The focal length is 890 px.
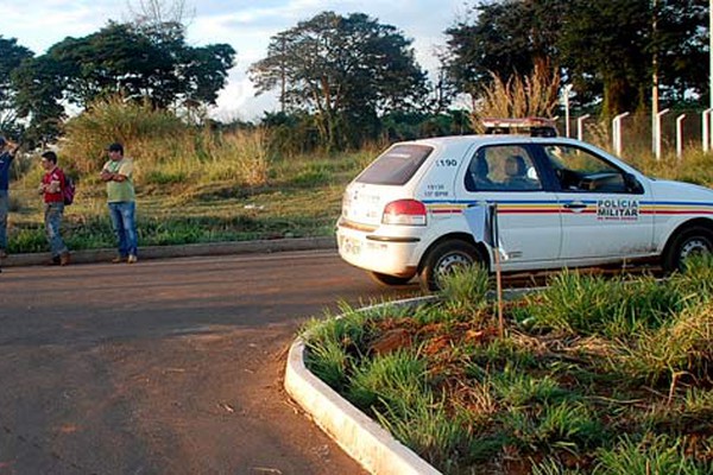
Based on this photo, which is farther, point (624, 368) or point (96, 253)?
point (96, 253)

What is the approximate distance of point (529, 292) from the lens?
8125 mm

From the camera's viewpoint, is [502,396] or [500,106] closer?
[502,396]

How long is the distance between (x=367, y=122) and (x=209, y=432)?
147 ft

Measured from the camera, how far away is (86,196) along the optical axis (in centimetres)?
2200

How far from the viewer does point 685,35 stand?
1396 inches

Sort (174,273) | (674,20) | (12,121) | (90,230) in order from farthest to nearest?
(12,121)
(674,20)
(90,230)
(174,273)

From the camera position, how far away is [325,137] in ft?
133

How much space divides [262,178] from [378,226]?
14.9 metres

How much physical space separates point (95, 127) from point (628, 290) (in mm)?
23140

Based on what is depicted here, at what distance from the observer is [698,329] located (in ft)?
18.5

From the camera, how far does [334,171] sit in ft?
86.7

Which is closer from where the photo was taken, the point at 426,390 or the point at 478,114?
the point at 426,390

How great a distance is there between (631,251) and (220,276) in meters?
5.14

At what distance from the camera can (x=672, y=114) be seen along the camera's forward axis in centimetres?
2708

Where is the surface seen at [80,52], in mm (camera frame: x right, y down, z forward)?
(-15374, -10283, 49781)

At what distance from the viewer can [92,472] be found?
15.9 feet

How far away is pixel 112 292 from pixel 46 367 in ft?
11.5

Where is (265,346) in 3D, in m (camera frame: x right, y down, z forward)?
(-0.78, 0.93, 7.63)

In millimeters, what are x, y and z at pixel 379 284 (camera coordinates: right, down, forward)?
(269, 545, 10383)

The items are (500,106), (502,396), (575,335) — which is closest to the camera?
(502,396)

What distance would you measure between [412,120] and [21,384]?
153 feet

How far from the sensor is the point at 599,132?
27.3 m
